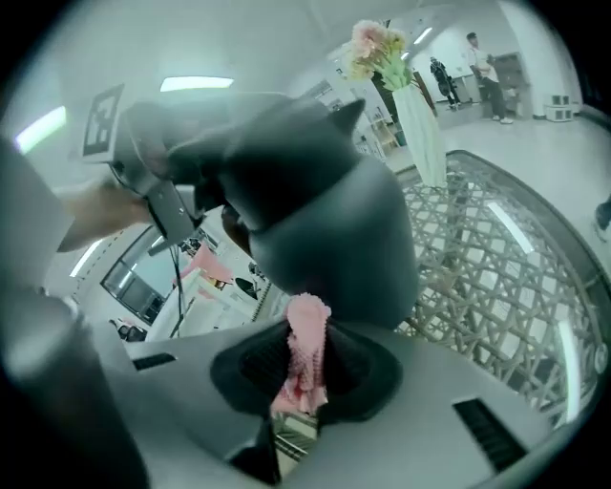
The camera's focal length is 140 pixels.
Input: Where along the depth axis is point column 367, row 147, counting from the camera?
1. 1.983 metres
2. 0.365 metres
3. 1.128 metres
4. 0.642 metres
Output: 1
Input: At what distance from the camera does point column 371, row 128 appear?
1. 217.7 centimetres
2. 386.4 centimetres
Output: 1
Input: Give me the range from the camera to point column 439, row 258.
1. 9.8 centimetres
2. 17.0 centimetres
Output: 2
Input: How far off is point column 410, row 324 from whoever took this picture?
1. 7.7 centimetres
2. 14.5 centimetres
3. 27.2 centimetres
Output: 2
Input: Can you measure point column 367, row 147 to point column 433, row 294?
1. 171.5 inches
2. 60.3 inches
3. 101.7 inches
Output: 3
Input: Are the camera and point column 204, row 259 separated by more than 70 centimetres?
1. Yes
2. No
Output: 1
